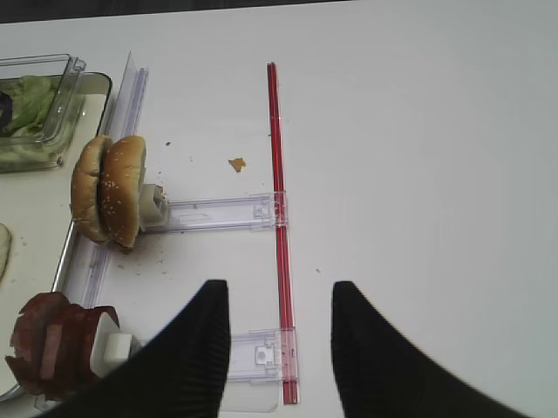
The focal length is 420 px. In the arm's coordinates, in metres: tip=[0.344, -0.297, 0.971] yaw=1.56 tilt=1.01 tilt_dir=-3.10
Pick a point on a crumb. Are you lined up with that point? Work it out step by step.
Crumb: pixel (236, 163)
Where the gripper would land if it went straight down: (306, 415)
Gap right in the image ~ -0.063 m
Gap up in the image ~ 0.232 m
Image right, in the arm's axes = (cos(yaw), sin(yaw)) = (cos(1.56), sin(1.56)) = (0.011, 1.000)
Image up, in the arm's axes = (-sin(yaw), cos(yaw)) = (-1.000, 0.011)
Move = gap right * image right + gap up * image up = -0.063 * (0.011, 1.000) + 0.232 * (-1.000, 0.011) = (-0.233, -0.060) m
Goal = tip + move = (0.344, -0.297) + (-0.233, -0.060) = (0.111, -0.357) m
Length of the move = sqrt((-0.233)**2 + (-0.060)**2) = 0.241 m
Lined up (within 0.02 m)? 0.241 >= 0.02, so no
